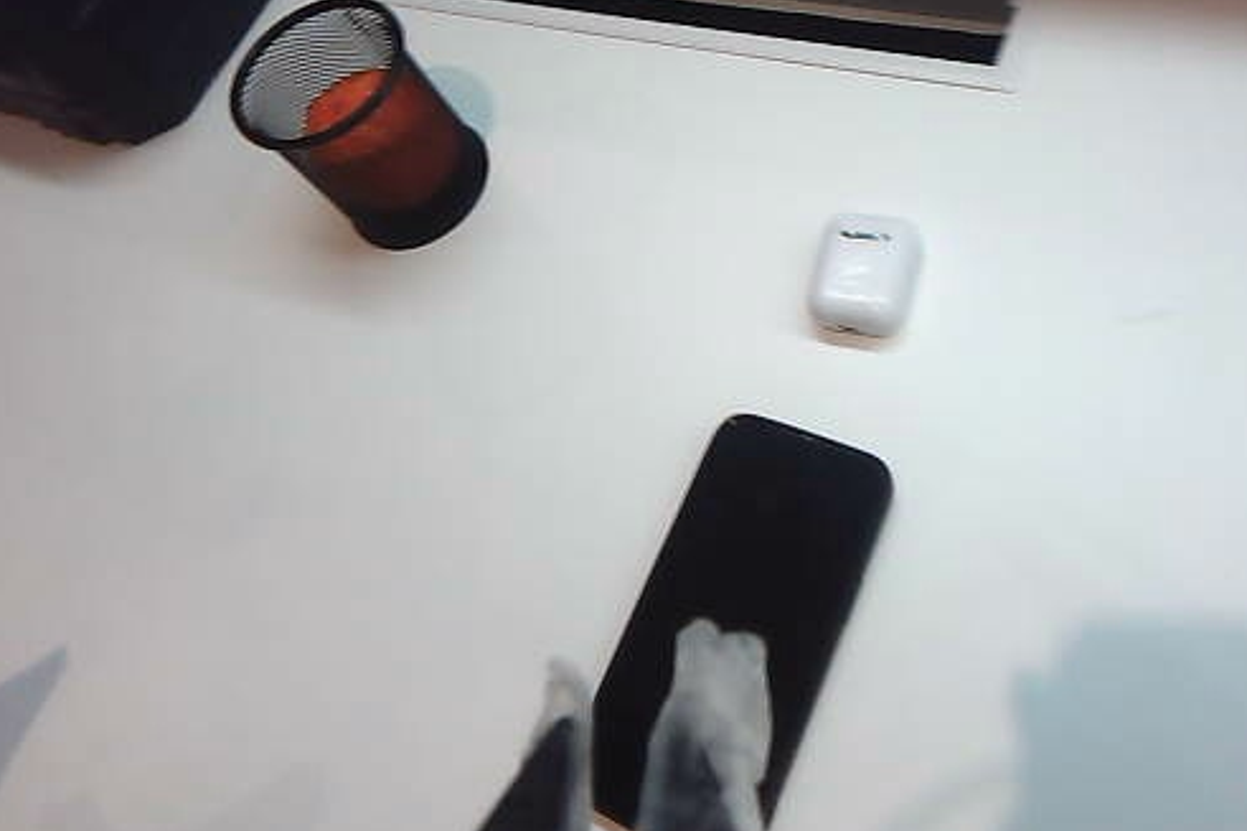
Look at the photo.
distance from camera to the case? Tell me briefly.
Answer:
Close to 0.503 metres.
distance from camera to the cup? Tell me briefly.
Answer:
Close to 0.534 metres.
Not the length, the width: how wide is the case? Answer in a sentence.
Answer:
It's about 0.044 metres across.
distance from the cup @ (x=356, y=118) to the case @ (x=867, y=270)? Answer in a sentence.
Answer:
That's roughly 0.245 metres.
